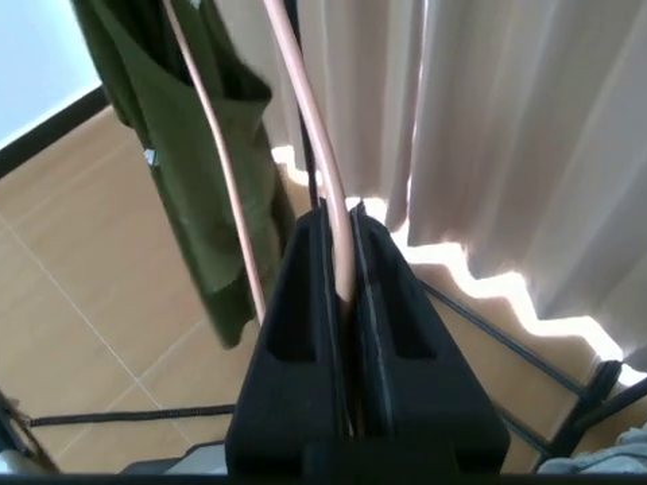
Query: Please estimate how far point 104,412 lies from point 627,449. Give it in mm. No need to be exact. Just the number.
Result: 1090
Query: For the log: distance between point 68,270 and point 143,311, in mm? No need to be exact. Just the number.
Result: 329
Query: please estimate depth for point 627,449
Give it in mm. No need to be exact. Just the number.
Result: 494
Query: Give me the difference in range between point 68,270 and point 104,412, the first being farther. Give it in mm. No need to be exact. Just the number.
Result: 246
